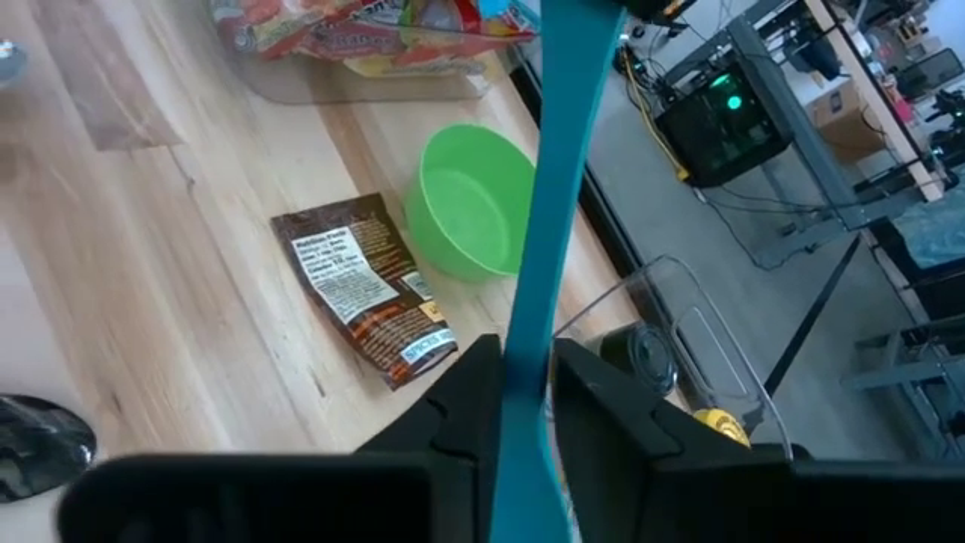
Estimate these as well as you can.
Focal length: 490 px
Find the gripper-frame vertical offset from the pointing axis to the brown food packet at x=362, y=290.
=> 58 millimetres down.
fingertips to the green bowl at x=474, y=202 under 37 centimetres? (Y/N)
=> Y.
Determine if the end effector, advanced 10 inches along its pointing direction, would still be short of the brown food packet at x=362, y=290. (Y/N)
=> N.
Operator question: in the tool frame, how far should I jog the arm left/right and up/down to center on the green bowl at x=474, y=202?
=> 18 millimetres left, then 29 millimetres down.
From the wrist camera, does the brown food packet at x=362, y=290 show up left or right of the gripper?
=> Left.
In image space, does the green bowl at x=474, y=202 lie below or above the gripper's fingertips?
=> Above.
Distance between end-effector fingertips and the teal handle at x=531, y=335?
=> 18 millimetres.
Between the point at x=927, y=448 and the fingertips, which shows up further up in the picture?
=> The fingertips.
